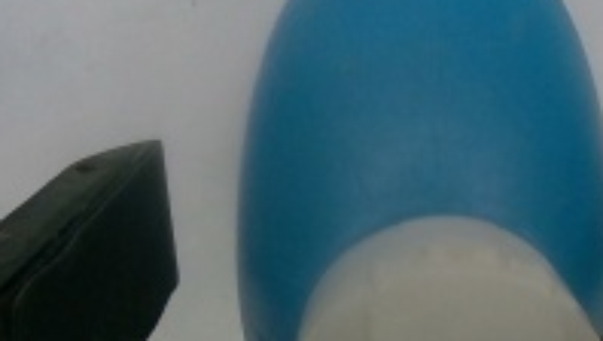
**i need the depth for the spot at pixel (327, 296)
I need it in centimeters.**
6.3 cm

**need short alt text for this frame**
A rounded object with a pale, curved end piece rests on a light surface near a gripper finger.

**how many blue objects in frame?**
Just one

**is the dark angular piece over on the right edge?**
No, it's at the lower left.

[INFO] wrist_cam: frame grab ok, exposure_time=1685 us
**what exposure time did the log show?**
1685 us

